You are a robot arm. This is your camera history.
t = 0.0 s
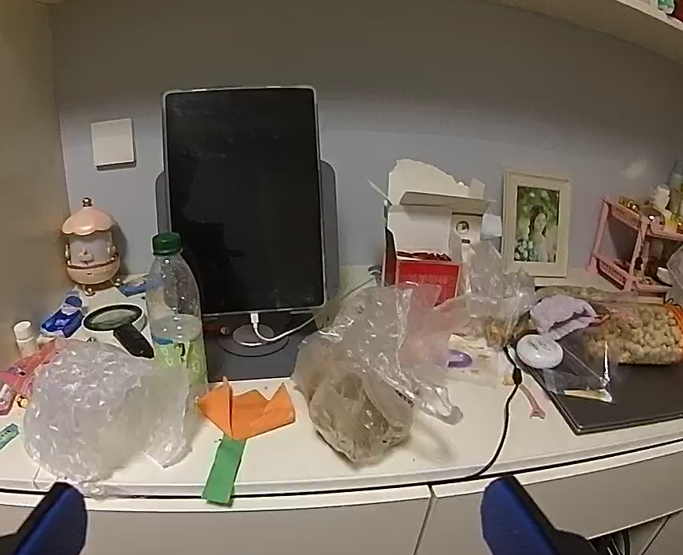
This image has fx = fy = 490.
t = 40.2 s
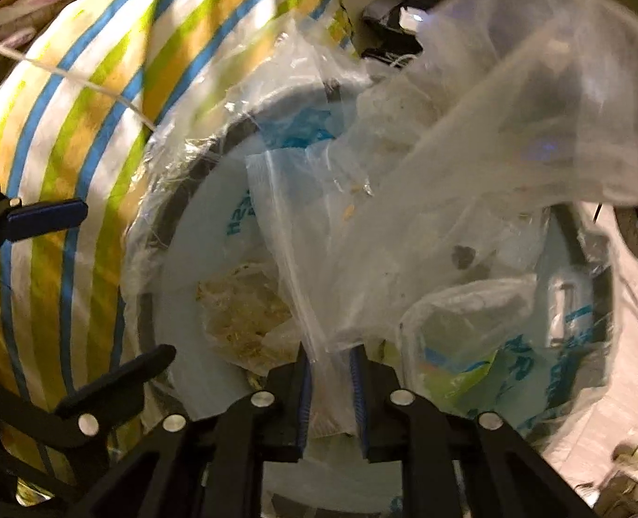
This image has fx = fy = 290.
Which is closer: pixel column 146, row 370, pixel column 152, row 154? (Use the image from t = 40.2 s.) Pixel column 146, row 370.
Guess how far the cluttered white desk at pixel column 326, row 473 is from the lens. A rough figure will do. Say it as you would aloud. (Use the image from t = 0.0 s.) Fifty centimetres.
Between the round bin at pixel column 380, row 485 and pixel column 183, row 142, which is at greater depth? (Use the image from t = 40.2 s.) Pixel column 183, row 142.
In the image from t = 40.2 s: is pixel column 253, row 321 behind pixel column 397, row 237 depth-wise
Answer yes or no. Yes.
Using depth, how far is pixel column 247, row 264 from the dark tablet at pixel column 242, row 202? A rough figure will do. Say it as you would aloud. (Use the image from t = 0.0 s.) Nine centimetres.
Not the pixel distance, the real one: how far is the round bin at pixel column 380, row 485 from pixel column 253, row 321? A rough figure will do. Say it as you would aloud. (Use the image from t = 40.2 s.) Twelve centimetres.
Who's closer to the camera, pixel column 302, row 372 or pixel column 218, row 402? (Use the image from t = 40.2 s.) Pixel column 302, row 372.
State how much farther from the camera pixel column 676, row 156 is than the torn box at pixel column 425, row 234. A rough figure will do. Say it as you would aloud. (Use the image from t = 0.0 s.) Twenty-nine centimetres.
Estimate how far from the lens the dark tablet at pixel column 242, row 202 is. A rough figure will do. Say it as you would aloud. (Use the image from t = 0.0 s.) Sixty-seven centimetres.
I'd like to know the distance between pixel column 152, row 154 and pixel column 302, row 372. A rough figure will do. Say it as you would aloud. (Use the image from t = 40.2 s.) Sixteen centimetres.
